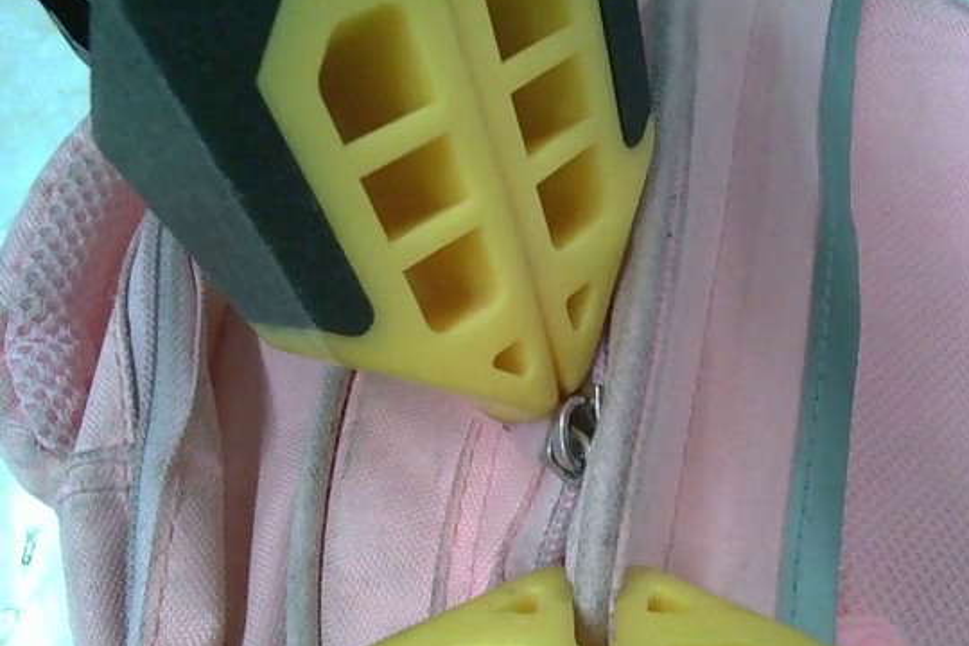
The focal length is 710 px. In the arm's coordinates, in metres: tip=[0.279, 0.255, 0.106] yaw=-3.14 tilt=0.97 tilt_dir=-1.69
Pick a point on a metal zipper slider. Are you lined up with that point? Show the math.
Metal zipper slider: at (576, 422)
Spot straight below the gripper: (579, 611)
Gap right in the picture ≈ -0.002 m
Gap up in the picture ≈ 0.024 m
Picture right, in the arm's axes = (cos(yaw), sin(yaw)) = (cos(-3.14), sin(-3.14)) = (-1.000, -0.002)
Picture up, in the arm's axes = (-sin(yaw), cos(yaw)) = (0.002, -1.000)
Move = gap right × picture right + gap up × picture up = -0.002 × (-1.000, -0.002) + 0.024 × (0.002, -1.000) = (0.002, -0.024) m
Target = tip + move = (0.279, 0.255) + (0.002, -0.024) = (0.281, 0.231) m
Length of the move = √(0.002² + (-0.024)²) = 0.024 m
Lined up (within 0.02 m)? 0.024 ≥ 0.02, so no
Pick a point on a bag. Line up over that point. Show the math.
Bag: at (883, 284)
Spot straight below the gripper: (579, 611)
Gap right in the picture ≈ 0.062 m
Gap up in the picture ≈ 0.064 m
Picture right, in the arm's axes = (cos(yaw), sin(yaw)) = (cos(-3.14), sin(-3.14)) = (-1.000, -0.002)
Picture up, in the arm's axes = (-sin(yaw), cos(yaw)) = (0.002, -1.000)
Move = gap right × picture right + gap up × picture up = 0.062 × (-1.000, -0.002) + 0.064 × (0.002, -1.000) = (-0.062, -0.064) m
Target = tip + move = (0.279, 0.255) + (-0.062, -0.064) = (0.217, 0.191) m
Length of the move = √((-0.062)² + (-0.064)²) = 0.089 m
Lined up before moving (within 0.02 m)? 0.089 ≥ 0.02, so no
